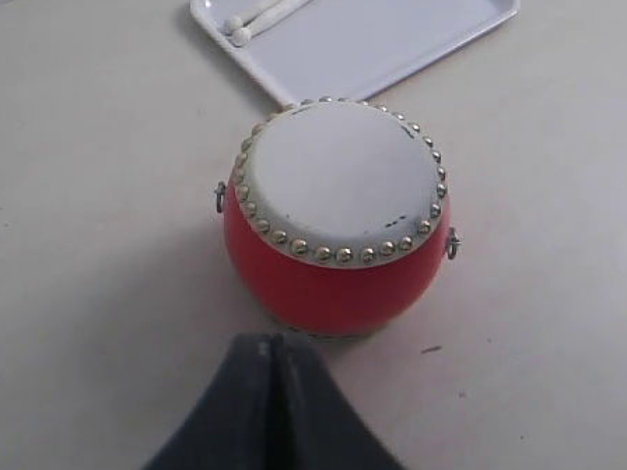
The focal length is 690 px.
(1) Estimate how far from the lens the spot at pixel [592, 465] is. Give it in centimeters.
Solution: about 41.4cm
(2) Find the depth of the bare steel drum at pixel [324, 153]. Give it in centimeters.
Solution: I don't see any bare steel drum in this image.
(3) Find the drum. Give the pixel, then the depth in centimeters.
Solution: [342, 176], 38.5cm
